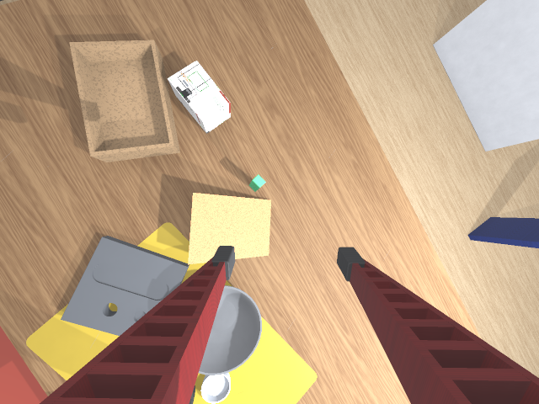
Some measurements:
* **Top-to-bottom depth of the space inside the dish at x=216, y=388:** 1.1 cm
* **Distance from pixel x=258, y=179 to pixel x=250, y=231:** 10.5 cm
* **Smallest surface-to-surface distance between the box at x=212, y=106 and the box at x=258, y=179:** 12.8 cm
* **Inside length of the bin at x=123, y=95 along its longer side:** 17.3 cm
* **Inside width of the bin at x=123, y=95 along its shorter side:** 11.3 cm
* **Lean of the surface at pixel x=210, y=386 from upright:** 90 deg
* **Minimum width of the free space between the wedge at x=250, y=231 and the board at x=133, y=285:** 2.0 cm
